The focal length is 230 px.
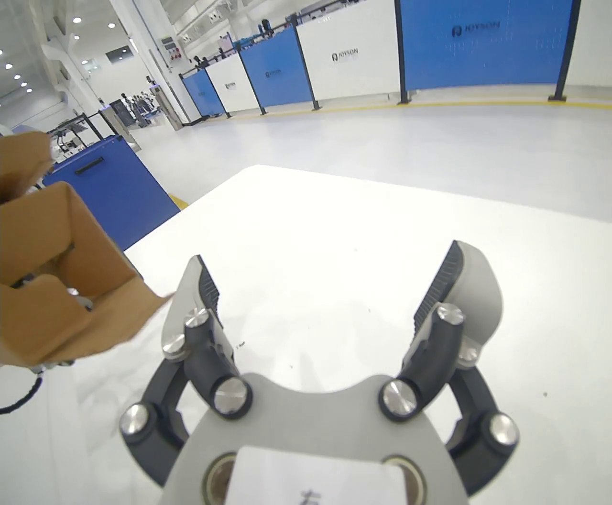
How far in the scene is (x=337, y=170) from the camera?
2005 millimetres

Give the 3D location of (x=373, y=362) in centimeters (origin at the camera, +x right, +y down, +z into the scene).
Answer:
(6.5, 12.8, 23.7)

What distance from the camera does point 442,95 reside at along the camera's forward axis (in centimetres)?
256.7

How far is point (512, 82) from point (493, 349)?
2.940 metres

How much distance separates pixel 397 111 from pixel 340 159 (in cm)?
117.8

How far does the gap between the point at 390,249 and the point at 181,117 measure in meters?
6.287

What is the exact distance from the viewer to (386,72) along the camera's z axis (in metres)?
2.645

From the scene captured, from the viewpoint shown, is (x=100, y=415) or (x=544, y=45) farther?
(x=544, y=45)

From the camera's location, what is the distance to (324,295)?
1.022 feet

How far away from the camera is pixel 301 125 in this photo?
10.596 feet

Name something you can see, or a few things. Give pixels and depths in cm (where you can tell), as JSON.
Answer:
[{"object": "white panel", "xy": [346, 62], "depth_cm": 284.4}, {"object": "blue panel", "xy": [478, 43], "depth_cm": 196.5}, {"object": "smaller panels", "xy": [229, 88], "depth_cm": 436.8}, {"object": "white label", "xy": [315, 478]}]

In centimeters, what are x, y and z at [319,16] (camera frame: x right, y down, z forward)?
(9.8, -275.7, 270.6)

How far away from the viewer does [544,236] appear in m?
0.289

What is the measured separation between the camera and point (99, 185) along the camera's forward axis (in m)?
1.093

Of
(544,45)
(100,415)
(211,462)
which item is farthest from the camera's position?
(544,45)

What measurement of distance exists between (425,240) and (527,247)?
120 mm

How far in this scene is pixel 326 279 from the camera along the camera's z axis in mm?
330

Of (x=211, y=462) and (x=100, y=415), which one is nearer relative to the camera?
(x=211, y=462)
